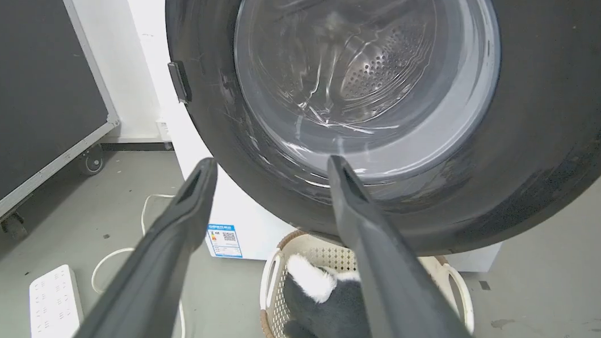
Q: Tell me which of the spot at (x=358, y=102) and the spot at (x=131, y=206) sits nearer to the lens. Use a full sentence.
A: Between the spot at (x=358, y=102) and the spot at (x=131, y=206), the one that comes first in depth is the spot at (x=358, y=102).
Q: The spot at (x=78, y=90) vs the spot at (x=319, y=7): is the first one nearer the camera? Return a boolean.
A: False
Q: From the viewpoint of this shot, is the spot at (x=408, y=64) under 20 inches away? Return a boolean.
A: True
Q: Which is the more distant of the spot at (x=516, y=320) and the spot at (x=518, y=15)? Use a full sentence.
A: Of the spot at (x=516, y=320) and the spot at (x=518, y=15), the one with the larger depth is the spot at (x=516, y=320).
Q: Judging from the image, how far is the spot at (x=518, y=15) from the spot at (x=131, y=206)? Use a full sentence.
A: Between the spot at (x=518, y=15) and the spot at (x=131, y=206), the distance is 41.2 inches.
